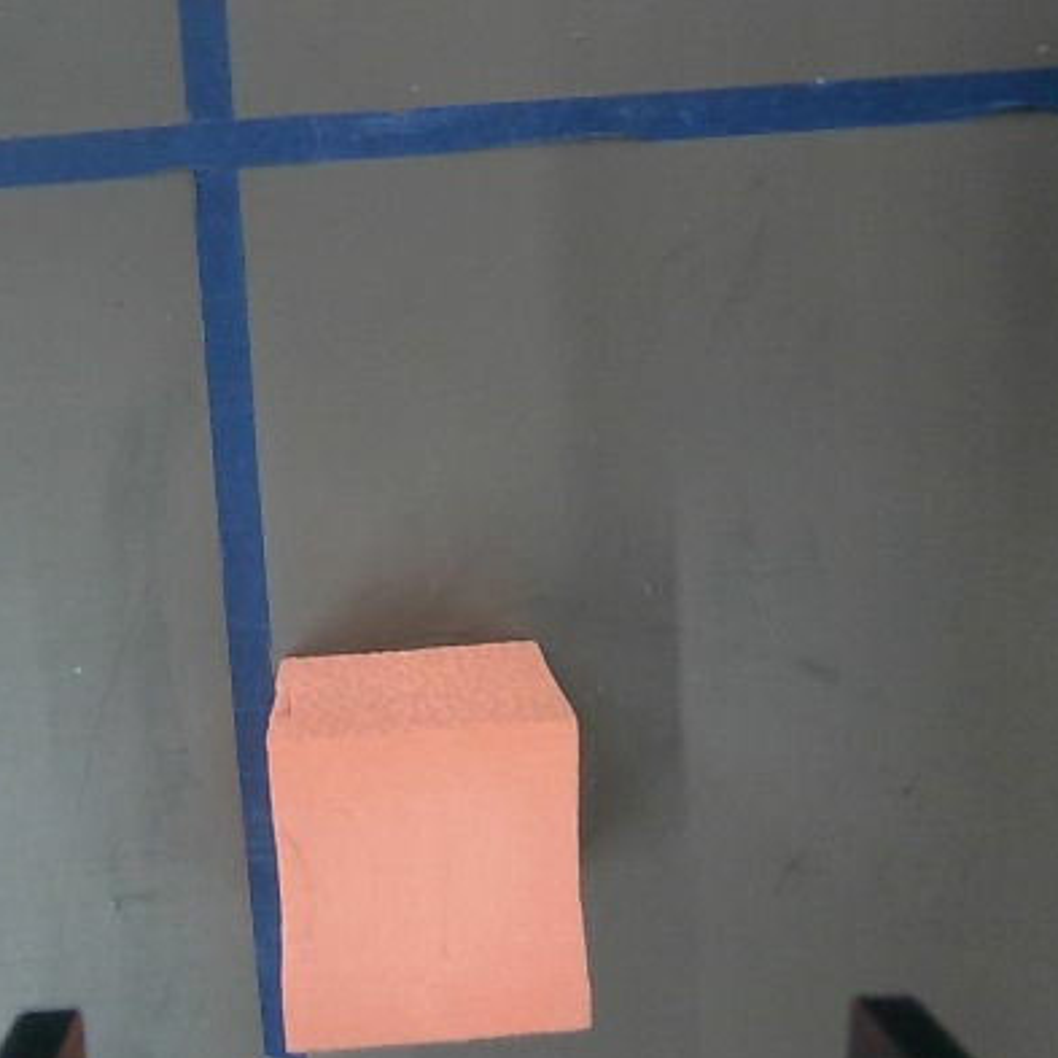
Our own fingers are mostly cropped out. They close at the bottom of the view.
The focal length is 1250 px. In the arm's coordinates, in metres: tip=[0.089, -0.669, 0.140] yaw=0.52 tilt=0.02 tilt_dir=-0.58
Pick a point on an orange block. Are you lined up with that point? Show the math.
Orange block: at (424, 765)
Going straight down, the gripper lands at: (428, 837)
Gap right in the picture ≈ -0.001 m
Gap up in the picture ≈ 0.013 m
Picture right, in the arm's axes = (cos(yaw), sin(yaw)) = (cos(0.52), sin(0.52)) = (0.868, 0.497)
Picture up, in the arm's axes = (-sin(yaw), cos(yaw)) = (-0.497, 0.868)
Move = gap right × picture right + gap up × picture up = -0.001 × (0.868, 0.497) + 0.013 × (-0.497, 0.868) = (-0.007, 0.011) m
Goal = tip + move = (0.089, -0.669) + (-0.007, 0.011) = (0.082, -0.658) m
Distance to move = √((-0.007)² + 0.011²) = 0.013 m
Lined up (within 0.02 m)? 0.013 < 0.02, so yes
